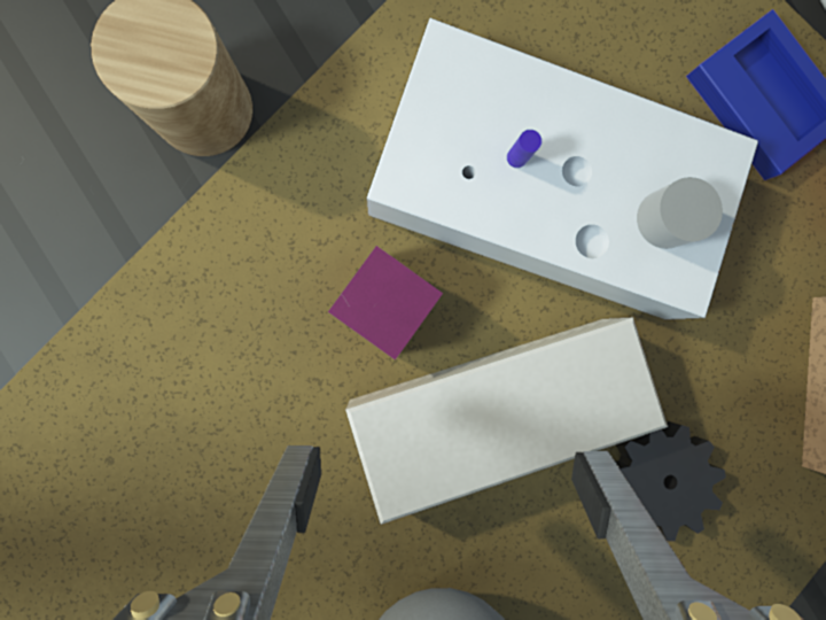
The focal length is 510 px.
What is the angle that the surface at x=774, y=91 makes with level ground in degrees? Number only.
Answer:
0
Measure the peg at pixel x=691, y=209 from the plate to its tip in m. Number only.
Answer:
0.017
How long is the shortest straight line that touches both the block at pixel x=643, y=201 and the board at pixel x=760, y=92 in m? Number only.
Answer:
0.016
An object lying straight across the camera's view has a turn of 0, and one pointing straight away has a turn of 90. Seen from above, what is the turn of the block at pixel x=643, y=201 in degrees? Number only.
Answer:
19
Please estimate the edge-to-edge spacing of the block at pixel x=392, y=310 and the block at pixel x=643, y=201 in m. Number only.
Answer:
0.017
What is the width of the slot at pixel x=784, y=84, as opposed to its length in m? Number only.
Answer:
0.023
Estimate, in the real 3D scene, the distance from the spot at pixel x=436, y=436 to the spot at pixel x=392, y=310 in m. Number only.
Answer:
0.052
